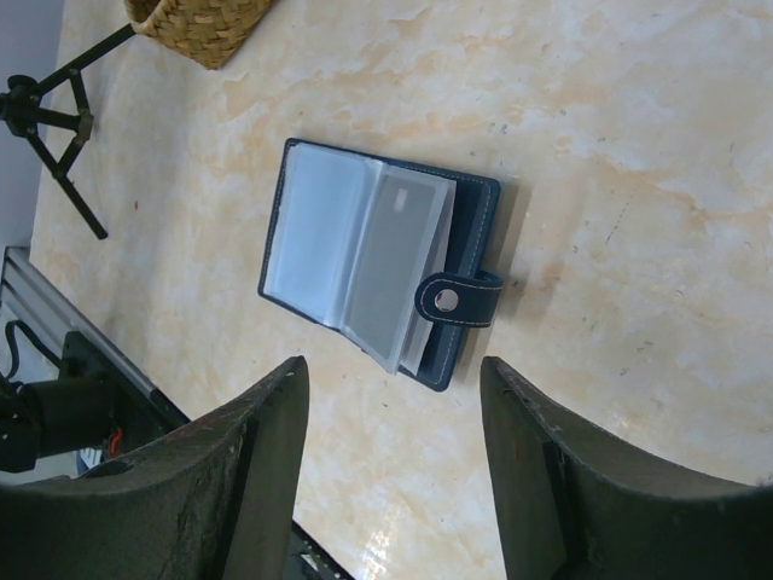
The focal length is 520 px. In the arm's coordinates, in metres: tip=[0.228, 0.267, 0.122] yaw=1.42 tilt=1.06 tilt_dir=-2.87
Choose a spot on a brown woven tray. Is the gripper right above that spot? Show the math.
Brown woven tray: at (199, 27)
Where the gripper would land: (542, 349)
Error right in the image ~ -0.209 m
Error up in the image ~ 0.202 m
Image right, in the arm's axes = (cos(yaw), sin(yaw)) = (cos(1.42), sin(1.42)) = (0.150, 0.989)
Image up, in the arm's axes = (-sin(yaw), cos(yaw)) = (-0.989, 0.150)
Move = error right * image right + error up * image up = -0.209 * (0.150, 0.989) + 0.202 * (-0.989, 0.150) = (-0.231, -0.176) m
Goal = tip + move = (0.228, 0.267) + (-0.231, -0.176) = (-0.003, 0.091) m
Length of the move = sqrt((-0.231)**2 + (-0.176)**2) = 0.290 m
Lined up (within 0.02 m)? 0.290 >= 0.02, so no
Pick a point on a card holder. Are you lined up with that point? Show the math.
Card holder: at (459, 293)
Where the gripper would land: (542, 349)
Error right in the image ~ -0.023 m
Error up in the image ~ 0.025 m
Image right, in the arm's axes = (cos(yaw), sin(yaw)) = (cos(1.42), sin(1.42)) = (0.150, 0.989)
Image up, in the arm's axes = (-sin(yaw), cos(yaw)) = (-0.989, 0.150)
Move = error right * image right + error up * image up = -0.023 * (0.150, 0.989) + 0.025 * (-0.989, 0.150) = (-0.028, -0.019) m
Goal = tip + move = (0.228, 0.267) + (-0.028, -0.019) = (0.200, 0.248) m
Length of the move = sqrt((-0.028)**2 + (-0.019)**2) = 0.034 m
Lined up (within 0.02 m)? 0.034 >= 0.02, so no
